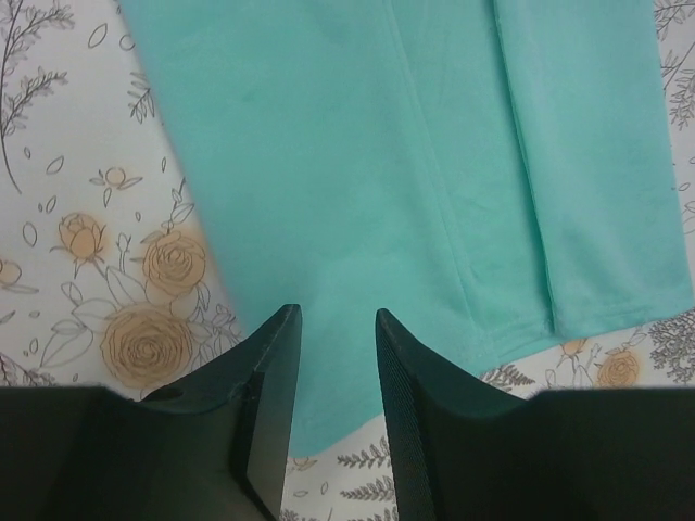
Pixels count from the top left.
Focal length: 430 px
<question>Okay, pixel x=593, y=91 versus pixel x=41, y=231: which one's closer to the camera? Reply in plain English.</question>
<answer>Pixel x=41, y=231 is closest.</answer>
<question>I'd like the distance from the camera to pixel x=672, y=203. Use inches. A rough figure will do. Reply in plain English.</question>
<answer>Roughly 9 inches from the viewpoint.</answer>
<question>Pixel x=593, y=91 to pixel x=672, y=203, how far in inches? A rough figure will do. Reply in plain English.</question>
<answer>approx 3 inches</answer>
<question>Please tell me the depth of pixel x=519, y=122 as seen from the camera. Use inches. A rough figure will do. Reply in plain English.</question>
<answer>8 inches or so.</answer>
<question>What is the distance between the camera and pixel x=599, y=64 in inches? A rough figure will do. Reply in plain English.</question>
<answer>The camera is 8 inches from pixel x=599, y=64.</answer>
